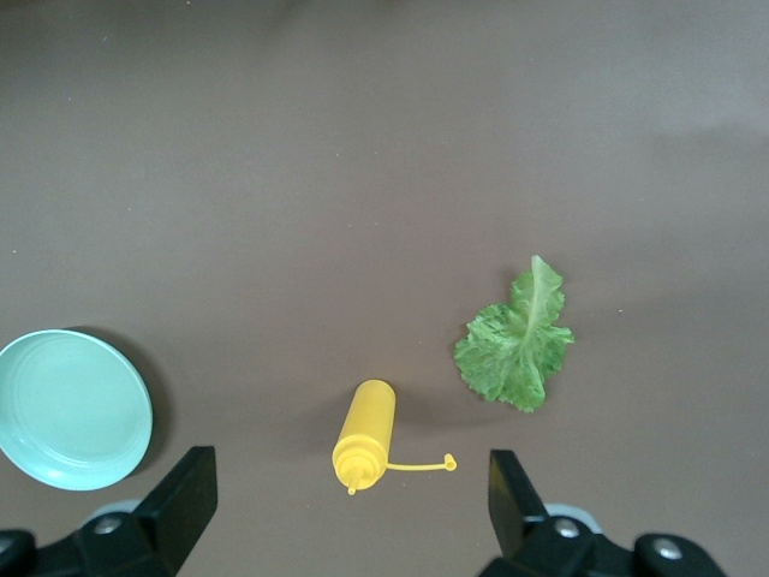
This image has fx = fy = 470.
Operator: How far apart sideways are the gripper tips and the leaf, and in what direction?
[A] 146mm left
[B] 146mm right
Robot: [B] 146mm right
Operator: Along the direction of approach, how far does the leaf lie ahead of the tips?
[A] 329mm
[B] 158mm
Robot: [A] 329mm
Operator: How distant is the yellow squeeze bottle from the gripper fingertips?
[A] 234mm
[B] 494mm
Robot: [A] 234mm
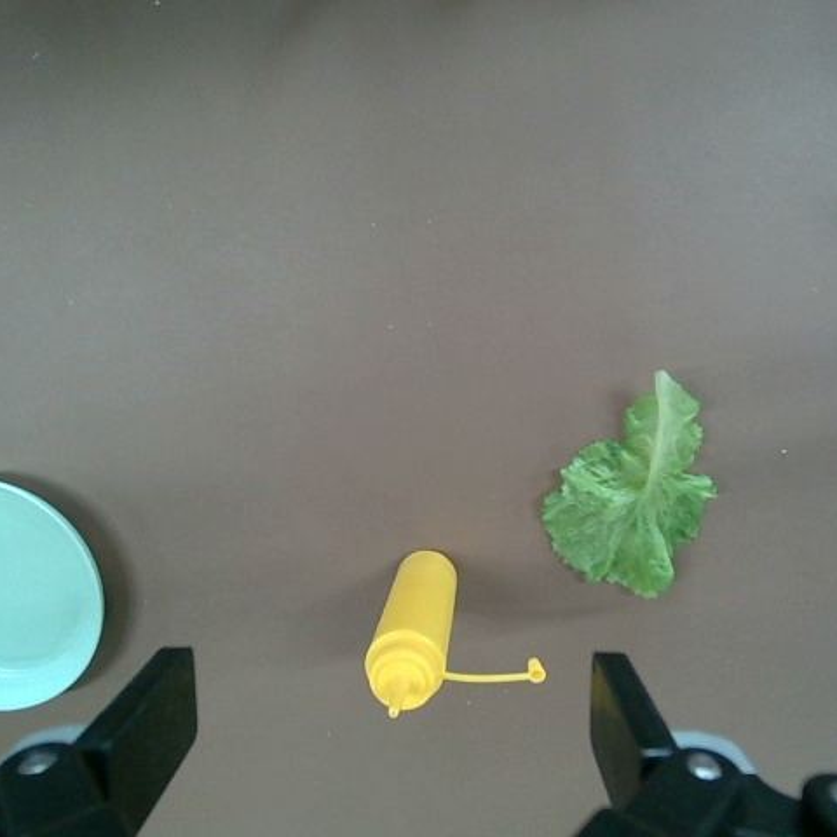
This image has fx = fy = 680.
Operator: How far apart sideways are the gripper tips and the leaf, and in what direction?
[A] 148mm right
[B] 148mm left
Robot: [A] 148mm right
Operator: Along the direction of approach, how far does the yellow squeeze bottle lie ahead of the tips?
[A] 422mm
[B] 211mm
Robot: [B] 211mm
